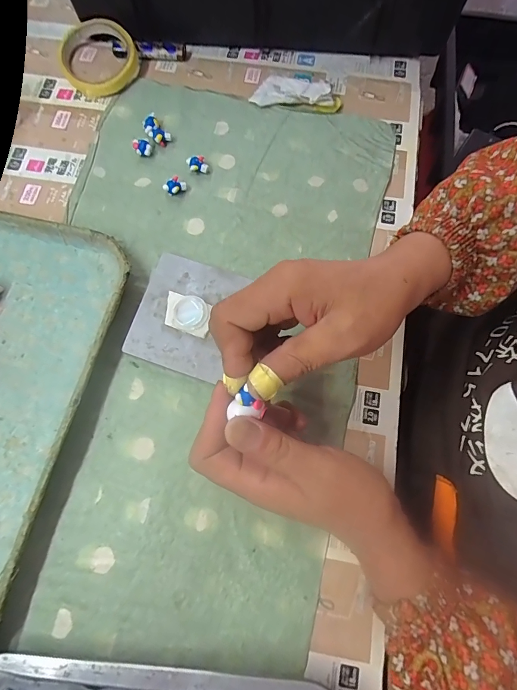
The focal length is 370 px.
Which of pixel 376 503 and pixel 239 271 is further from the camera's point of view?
pixel 239 271

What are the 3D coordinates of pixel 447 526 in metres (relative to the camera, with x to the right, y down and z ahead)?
(0.141, 0.135, 0.274)

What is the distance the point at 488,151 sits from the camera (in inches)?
11.88

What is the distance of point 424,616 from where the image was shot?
0.21 m

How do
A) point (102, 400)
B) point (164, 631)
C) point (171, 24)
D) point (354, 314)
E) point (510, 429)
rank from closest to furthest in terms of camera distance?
1. point (354, 314)
2. point (510, 429)
3. point (164, 631)
4. point (102, 400)
5. point (171, 24)

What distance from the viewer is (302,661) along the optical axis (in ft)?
0.83

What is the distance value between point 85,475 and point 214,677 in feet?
0.53

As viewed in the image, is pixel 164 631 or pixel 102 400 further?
pixel 102 400

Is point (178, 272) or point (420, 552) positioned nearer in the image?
point (420, 552)

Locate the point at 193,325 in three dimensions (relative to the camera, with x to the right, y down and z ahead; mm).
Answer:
(-55, -16, 310)

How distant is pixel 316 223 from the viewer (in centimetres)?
35.4

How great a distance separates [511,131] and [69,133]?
771 mm

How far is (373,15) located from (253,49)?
0.422ft

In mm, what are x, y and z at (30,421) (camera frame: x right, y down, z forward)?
(-183, 61, 296)

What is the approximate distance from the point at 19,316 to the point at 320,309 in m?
0.27

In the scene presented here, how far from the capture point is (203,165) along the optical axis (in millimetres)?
363

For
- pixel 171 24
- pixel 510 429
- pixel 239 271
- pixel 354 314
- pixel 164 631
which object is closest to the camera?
pixel 354 314

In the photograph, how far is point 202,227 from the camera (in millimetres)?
351

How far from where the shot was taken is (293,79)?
0.39 metres

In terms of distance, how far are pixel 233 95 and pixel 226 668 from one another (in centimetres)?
51.0

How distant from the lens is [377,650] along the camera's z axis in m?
0.26

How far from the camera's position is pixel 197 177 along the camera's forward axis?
0.37 m

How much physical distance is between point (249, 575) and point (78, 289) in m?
0.27
